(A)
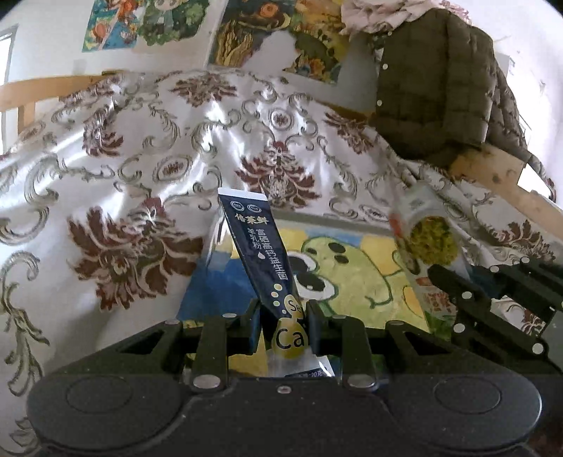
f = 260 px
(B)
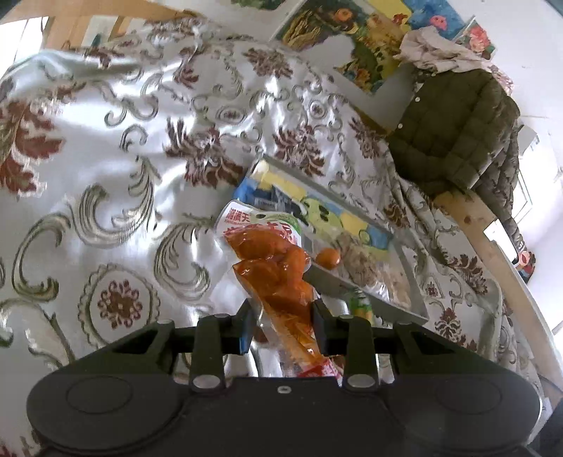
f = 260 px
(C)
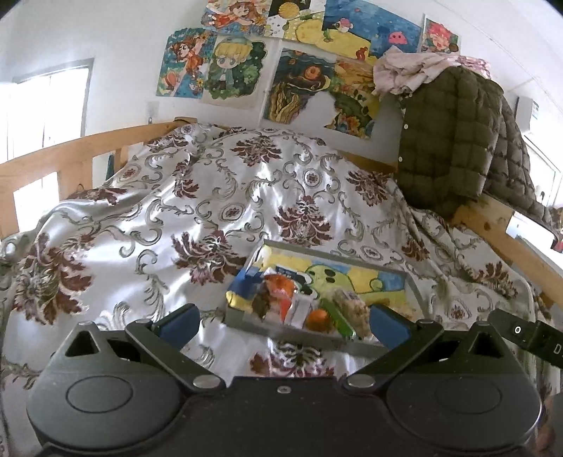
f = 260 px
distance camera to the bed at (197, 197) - 665 mm
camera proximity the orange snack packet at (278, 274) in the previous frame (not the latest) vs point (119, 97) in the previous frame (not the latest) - the orange snack packet at (278, 274) in the previous frame (not the latest)
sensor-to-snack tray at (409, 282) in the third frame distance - 549 mm
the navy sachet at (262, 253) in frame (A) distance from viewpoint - 166 mm
